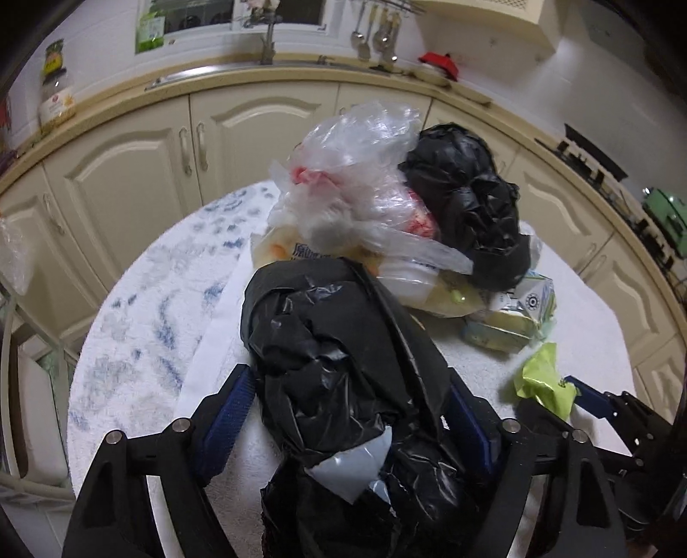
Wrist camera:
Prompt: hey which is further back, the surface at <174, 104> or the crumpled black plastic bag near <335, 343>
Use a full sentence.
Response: Of the surface at <174, 104> and the crumpled black plastic bag near <335, 343>, the more remote from the camera is the surface at <174, 104>.

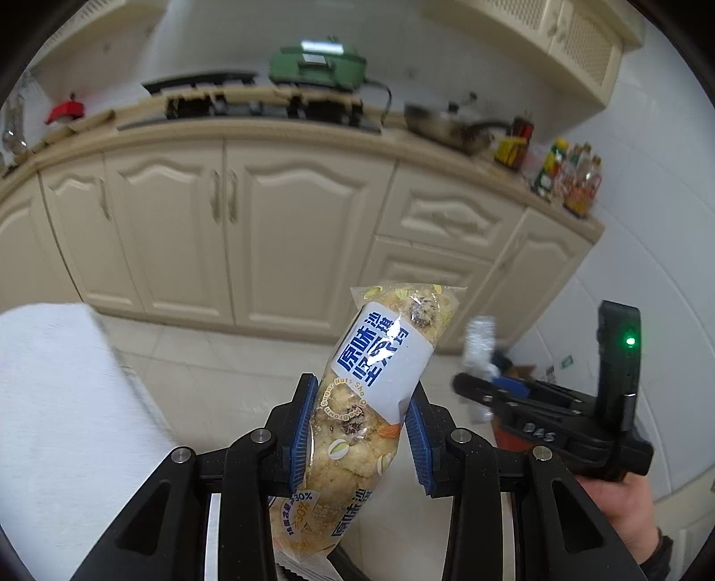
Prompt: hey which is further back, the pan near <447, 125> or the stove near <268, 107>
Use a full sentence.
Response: Of the pan near <447, 125> and the stove near <268, 107>, the more remote from the camera is the pan.

